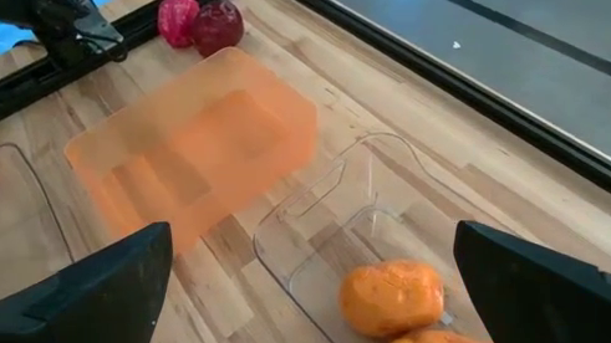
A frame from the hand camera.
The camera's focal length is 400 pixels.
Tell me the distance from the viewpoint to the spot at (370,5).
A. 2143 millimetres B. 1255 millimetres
A
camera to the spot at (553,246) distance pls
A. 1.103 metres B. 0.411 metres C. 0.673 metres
B
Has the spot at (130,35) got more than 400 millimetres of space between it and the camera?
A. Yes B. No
A
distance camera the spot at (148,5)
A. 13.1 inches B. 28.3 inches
B
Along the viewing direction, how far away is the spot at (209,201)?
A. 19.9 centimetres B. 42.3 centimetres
B
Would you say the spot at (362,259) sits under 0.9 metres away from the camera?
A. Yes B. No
A
